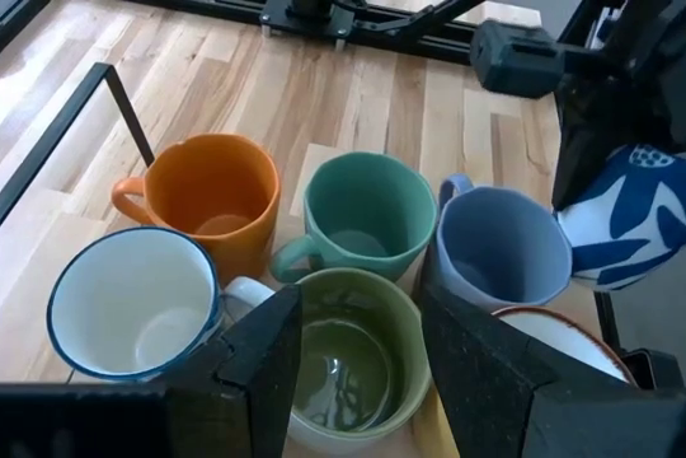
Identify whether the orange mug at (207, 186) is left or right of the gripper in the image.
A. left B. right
A.
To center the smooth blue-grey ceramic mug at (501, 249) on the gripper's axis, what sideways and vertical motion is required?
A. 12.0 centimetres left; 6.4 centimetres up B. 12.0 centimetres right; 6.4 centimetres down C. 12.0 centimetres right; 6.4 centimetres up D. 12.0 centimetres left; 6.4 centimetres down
B.
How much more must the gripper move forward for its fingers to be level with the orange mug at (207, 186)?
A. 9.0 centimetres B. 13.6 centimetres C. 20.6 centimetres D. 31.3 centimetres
C.
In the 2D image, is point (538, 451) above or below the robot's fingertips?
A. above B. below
B.
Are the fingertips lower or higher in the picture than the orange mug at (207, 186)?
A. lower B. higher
A.
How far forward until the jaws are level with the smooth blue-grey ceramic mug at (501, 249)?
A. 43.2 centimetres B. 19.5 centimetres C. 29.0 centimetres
B.
